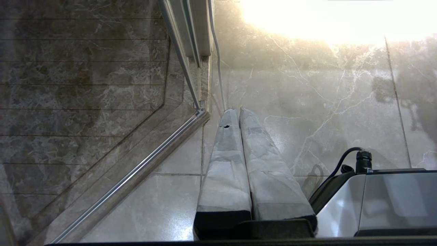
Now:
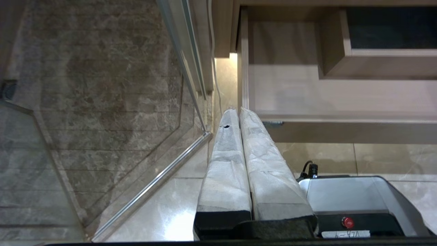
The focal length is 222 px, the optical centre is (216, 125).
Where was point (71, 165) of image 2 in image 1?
[12, 157]
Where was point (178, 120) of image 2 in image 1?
[161, 96]
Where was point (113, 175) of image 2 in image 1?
[70, 171]
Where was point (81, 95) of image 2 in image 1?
[33, 63]
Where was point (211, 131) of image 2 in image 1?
[206, 109]
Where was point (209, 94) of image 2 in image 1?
[205, 60]
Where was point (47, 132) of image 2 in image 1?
out of view
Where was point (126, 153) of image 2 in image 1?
[89, 140]
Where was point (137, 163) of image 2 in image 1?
[104, 153]
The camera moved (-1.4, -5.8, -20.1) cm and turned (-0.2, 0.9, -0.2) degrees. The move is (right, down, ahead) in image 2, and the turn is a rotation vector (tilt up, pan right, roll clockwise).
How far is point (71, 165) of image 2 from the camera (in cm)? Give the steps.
Same point in image 1: (12, 157)
Lens distortion: small
With the camera's turn undone = (12, 157) rotated by (0.2, -0.9, 0.2) degrees = (5, 156)
Shift in x = 5 - 71 = -66 px
Pixels from centre = 5 - 216 = -211 px
Depth = (focal length * move right - pixels from centre * move ahead) / shift = (222 * (-1.4) - (-211) * (-20.1)) / (-66) = (-310.8 - 4241.1) / (-66) = -4551.9 / (-66) = 69.0 cm
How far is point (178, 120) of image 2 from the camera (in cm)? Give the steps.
Same point in image 1: (161, 96)
Lens distortion: small
With the camera's turn undone = (161, 96) rotated by (0.2, -0.9, 0.2) degrees = (157, 95)
Shift in y = 95 - 120 = -25 px
Pixels from centre = 95 - 125 = -30 px
Depth = (focal length * move down - pixels from centre * move ahead) / shift = (222 * (-5.8) - (-30) * (-20.1)) / (-25) = (-1287.6 - 603) / (-25) = -1890.6 / (-25) = 75.6 cm
